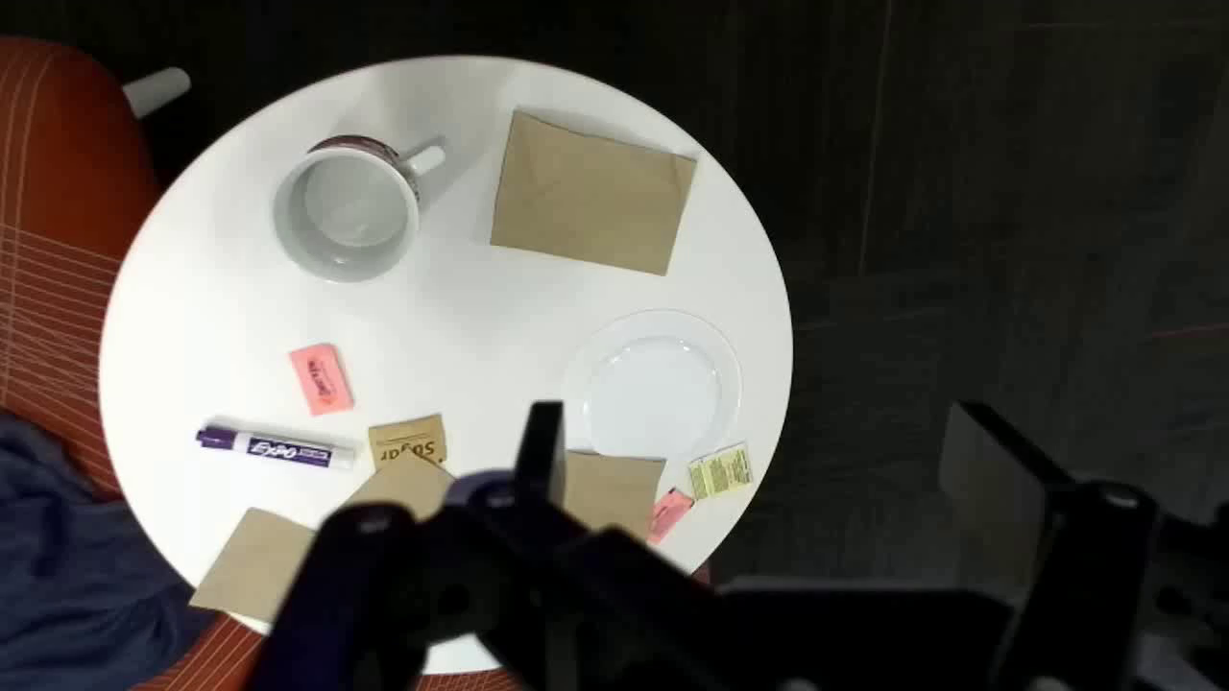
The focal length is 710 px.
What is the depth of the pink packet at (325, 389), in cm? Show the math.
True size ≈ 6.3 cm
Edges: (310, 345), (334, 413)
Size in pixels = √((334 - 310)² + (413 - 345)²) = 72 px
Depth = focal length · true size / size in pixels = 710 · 6.3 / 72 = 62.1 cm
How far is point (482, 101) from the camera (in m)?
0.543
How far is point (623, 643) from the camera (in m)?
0.082
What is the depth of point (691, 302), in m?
0.651
